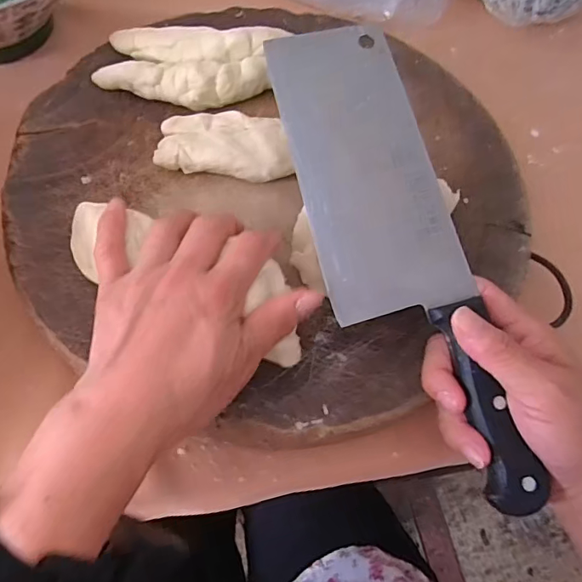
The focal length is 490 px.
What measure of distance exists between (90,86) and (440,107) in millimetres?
270

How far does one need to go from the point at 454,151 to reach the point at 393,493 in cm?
76.0

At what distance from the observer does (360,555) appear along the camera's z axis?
0.414 m

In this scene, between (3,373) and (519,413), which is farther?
(3,373)

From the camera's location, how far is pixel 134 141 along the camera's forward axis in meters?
0.346

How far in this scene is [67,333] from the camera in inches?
11.08

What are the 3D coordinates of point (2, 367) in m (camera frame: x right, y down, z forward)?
(-0.182, 0.048, 0.304)

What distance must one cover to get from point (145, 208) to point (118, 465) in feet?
0.587

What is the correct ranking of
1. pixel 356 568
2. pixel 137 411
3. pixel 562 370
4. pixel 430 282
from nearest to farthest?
pixel 137 411
pixel 562 370
pixel 430 282
pixel 356 568

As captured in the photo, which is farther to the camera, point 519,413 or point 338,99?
point 338,99

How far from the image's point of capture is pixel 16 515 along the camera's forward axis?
18.4cm

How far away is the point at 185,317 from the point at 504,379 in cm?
16.1

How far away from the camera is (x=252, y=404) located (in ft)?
0.902

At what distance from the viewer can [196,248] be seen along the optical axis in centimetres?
25.9

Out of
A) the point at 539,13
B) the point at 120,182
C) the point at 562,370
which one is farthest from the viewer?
the point at 539,13

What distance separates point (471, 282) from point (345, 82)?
5.49 inches

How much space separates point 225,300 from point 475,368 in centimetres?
13.6

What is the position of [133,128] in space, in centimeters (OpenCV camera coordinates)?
(-11.5, -11.9, 35.2)

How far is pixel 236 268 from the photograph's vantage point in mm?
248

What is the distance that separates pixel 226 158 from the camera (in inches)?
12.95

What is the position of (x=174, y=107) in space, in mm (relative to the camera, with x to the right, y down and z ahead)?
(-87, -137, 362)

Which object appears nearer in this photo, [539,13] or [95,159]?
[95,159]

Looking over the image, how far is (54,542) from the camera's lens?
185 millimetres
